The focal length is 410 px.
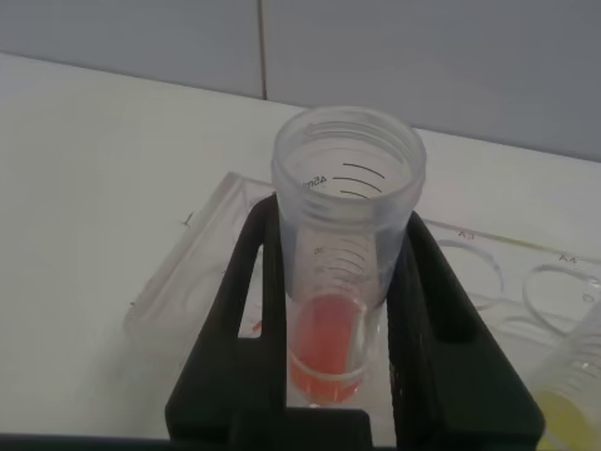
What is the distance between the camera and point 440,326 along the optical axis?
83 mm

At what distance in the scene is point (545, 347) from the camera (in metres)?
0.200

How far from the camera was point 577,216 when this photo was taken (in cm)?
26.5

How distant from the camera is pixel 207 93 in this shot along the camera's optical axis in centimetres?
37.1

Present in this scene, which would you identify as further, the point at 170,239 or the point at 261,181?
the point at 261,181

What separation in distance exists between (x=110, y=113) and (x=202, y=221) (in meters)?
0.163

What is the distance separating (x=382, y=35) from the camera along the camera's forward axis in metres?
0.298

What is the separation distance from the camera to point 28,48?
407 mm

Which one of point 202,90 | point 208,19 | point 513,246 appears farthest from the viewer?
point 202,90

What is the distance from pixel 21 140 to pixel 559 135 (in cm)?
41.2

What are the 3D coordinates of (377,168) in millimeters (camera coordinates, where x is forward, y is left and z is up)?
(118, -22, 16)

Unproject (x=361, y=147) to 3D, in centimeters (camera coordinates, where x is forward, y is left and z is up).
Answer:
(11.6, -1.7, 2.2)

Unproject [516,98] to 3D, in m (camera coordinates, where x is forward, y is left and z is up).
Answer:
(0.295, -0.157, 0.092)

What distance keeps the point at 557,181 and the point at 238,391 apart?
0.300 m

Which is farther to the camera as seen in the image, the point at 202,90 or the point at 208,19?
the point at 202,90

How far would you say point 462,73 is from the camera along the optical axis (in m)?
0.296

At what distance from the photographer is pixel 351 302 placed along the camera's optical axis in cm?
10.8

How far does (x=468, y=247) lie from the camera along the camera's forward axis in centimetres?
24.5

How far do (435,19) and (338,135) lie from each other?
0.714 feet

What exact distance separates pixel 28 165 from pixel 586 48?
39.2 cm

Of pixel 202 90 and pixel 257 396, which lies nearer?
pixel 257 396

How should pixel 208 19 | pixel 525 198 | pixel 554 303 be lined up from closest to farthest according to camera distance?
1. pixel 554 303
2. pixel 525 198
3. pixel 208 19

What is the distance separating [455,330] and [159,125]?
0.309 metres
